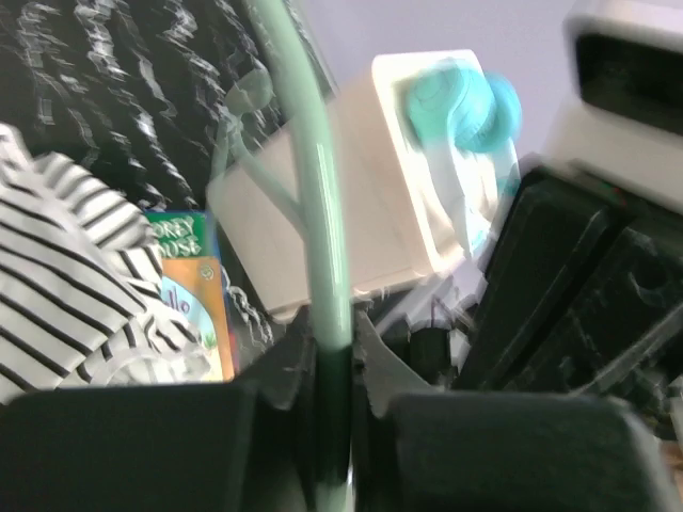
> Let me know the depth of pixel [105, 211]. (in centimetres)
Approx. 36.9 centimetres
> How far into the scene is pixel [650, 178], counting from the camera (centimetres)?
Approx. 11.7 centimetres
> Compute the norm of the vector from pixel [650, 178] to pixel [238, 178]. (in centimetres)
Approx. 42.0 centimetres
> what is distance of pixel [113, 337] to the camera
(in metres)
Approx. 0.303 metres
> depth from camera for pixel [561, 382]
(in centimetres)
Approx. 12.8 centimetres
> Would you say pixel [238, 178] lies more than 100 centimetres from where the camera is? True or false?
False
